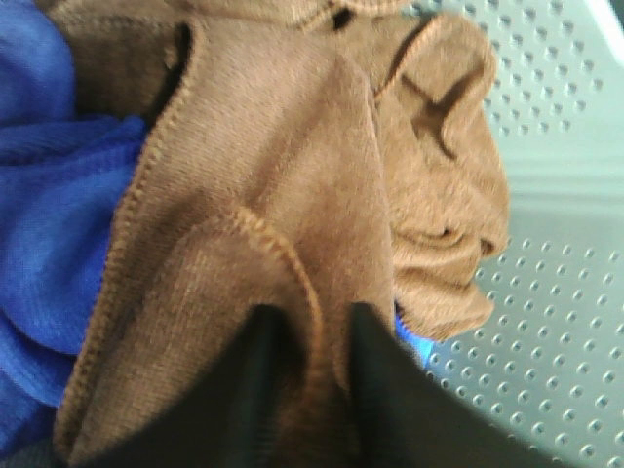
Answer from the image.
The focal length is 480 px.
How far apart, point to point, are the towel at pixel (264, 175) and the spot at pixel (154, 214), in m? Answer in JSON.
Answer: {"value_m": 0.038}
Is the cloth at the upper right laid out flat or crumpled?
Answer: It is crumpled.
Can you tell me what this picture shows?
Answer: It is a close-up of brown and blue cloths bunched together against a pale, perforated surface, with dark, blurry shapes at the bottom edge.
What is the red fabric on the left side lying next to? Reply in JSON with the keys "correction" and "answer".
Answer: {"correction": "The fabric on the left side is blue, not red.", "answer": "It is lying next to brown fabric."}
